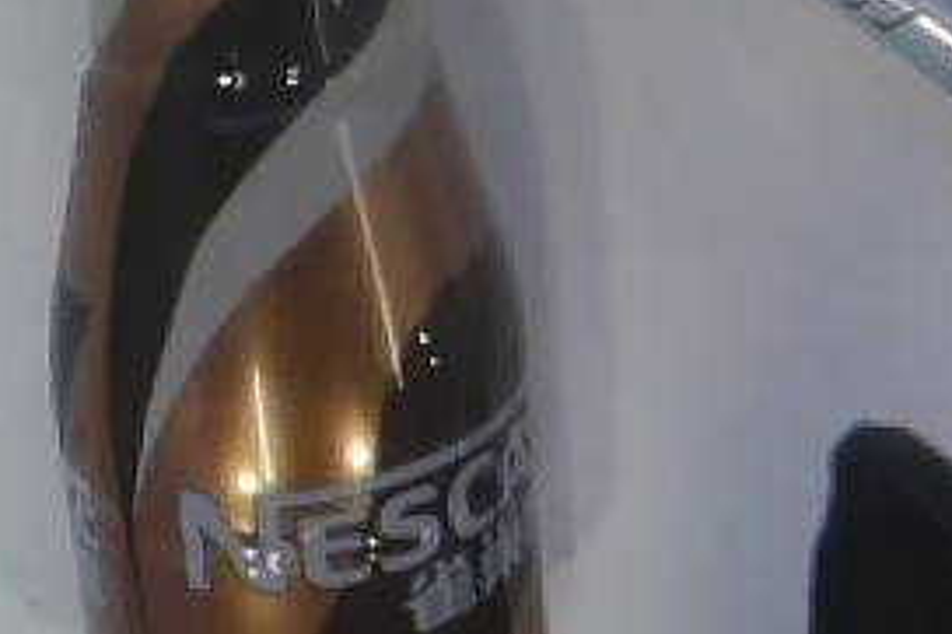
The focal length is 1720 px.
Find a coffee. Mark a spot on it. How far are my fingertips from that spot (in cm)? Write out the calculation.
Where the fingertips would meet: pixel (332, 554), depth ~ 12.0 cm
Coffee: pixel (288, 436), depth ~ 18.1 cm
Ahead = object depth - fingertip depth = 18.1 - 12.0 = 6.1 cm
Right of the fingertips ~ -0.3 cm
Down from the fingertips ~ 0.4 cm
Straight-line distance = sqrt(ahead**2 + right**2 + down**2) = sqrt(6.1**2 + (-0.3)**2 + 0.4**2) = 6.1 cm
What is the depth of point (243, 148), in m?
0.178
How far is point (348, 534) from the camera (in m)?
0.184
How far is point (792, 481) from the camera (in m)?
0.253
